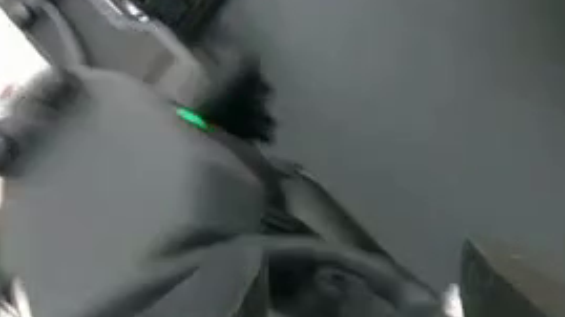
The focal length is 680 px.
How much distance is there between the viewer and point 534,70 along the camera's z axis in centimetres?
44.3

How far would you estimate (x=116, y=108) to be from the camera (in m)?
0.17

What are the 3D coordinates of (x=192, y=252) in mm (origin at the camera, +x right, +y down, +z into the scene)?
(-20, 21, 152)

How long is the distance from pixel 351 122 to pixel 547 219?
7.20 inches

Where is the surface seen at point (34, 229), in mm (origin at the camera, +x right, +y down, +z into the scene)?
(-60, 17, 166)

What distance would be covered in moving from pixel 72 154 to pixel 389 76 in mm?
389

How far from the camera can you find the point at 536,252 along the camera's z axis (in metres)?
0.39

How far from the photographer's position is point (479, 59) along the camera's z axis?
0.48 metres

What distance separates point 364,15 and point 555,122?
217 mm

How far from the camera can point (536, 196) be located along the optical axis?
1.320 feet

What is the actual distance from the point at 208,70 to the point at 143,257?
0.349ft

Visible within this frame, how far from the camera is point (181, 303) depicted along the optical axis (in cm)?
7.9

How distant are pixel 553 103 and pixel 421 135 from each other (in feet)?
0.31

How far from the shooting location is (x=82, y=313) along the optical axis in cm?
14.5

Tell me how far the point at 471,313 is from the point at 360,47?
481 mm

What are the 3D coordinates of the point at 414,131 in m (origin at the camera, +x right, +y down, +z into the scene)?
(0.095, -0.020, 0.487)

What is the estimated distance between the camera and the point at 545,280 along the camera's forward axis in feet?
0.28

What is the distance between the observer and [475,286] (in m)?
0.10

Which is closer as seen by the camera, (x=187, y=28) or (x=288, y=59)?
(x=288, y=59)
